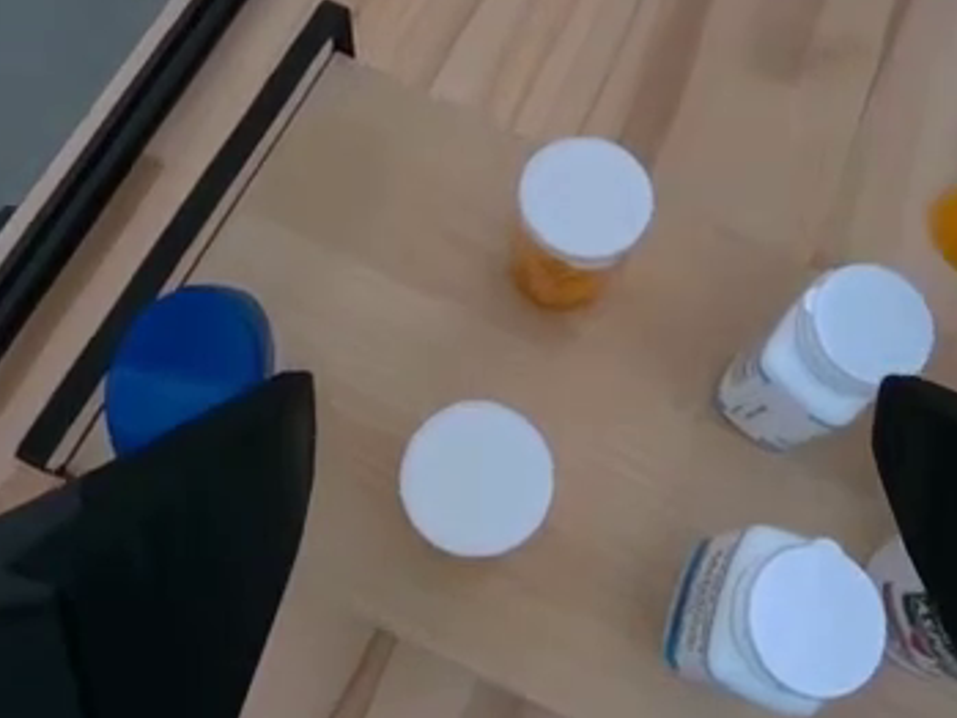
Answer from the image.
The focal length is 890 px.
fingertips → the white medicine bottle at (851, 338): 7.5 inches
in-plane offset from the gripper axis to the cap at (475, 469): left by 1.1 inches, down by 3.5 inches
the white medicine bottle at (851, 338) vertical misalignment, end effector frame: down by 2.4 inches
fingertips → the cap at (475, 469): 6.2 inches
